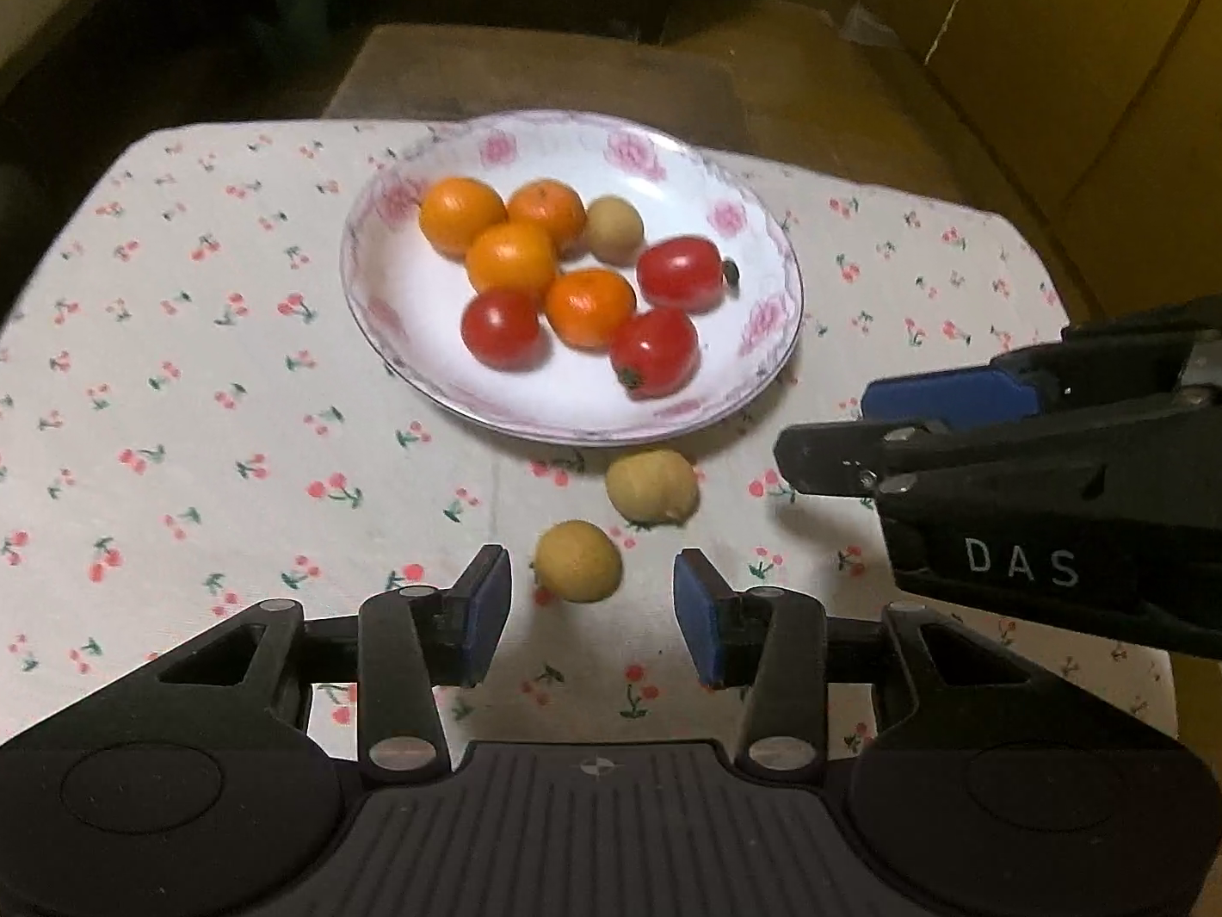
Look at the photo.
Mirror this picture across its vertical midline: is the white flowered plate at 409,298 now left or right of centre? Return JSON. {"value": "right"}
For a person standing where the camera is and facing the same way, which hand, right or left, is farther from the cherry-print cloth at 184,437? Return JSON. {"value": "right"}
